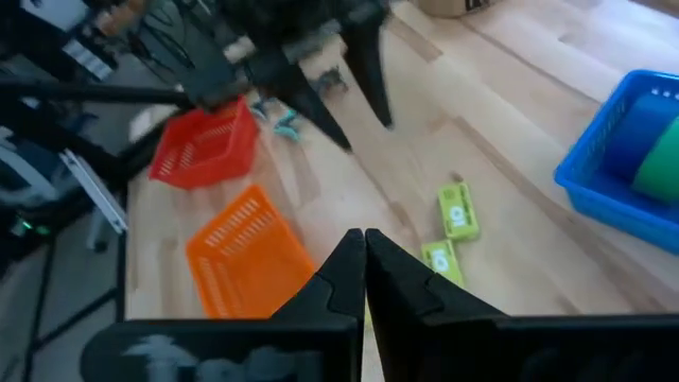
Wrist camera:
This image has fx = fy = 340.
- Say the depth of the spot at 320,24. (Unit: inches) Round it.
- 9 in.
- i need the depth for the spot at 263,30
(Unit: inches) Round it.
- 9 in.
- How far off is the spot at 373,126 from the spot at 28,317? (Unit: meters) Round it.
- 2.82 m.
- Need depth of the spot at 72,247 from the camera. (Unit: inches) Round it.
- 93 in.
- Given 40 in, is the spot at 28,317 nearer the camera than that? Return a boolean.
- False
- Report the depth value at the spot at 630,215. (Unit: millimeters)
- 222 mm.
